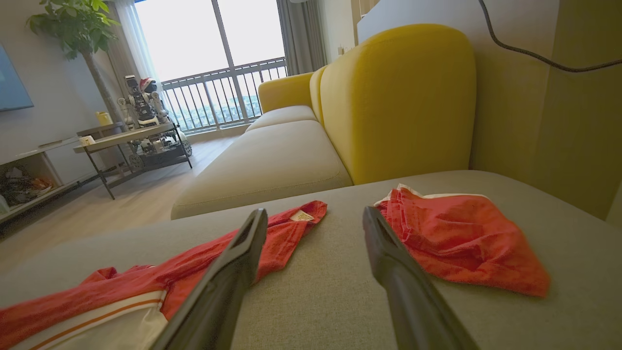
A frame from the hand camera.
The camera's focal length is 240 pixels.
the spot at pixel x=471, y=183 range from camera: 46.7 cm
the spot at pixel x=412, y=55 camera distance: 53.5 cm
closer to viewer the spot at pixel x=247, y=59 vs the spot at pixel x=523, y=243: the spot at pixel x=523, y=243
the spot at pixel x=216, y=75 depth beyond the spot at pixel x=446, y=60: 309.4 cm
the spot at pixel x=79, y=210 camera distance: 186.8 cm
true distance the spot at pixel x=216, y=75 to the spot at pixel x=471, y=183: 404.6 cm
